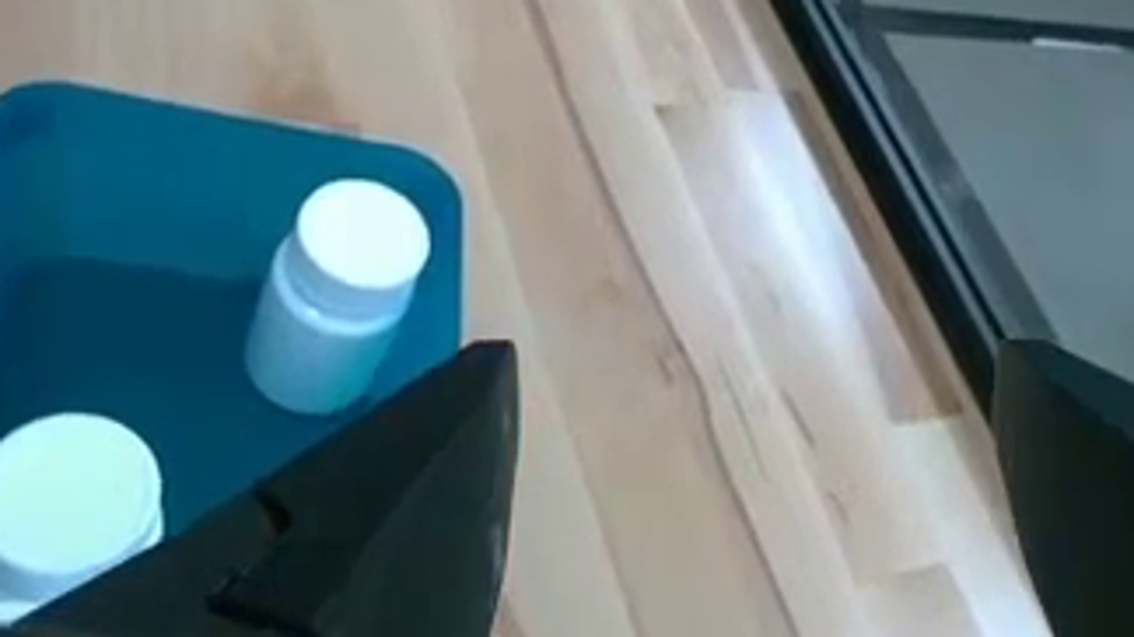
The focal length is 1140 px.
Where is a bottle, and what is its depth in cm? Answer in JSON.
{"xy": [351, 253], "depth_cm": 30.0}
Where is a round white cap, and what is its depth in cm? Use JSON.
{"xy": [64, 505], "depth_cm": 23.5}
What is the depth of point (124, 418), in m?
0.32
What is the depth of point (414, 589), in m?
0.08
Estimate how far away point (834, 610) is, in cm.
38.5
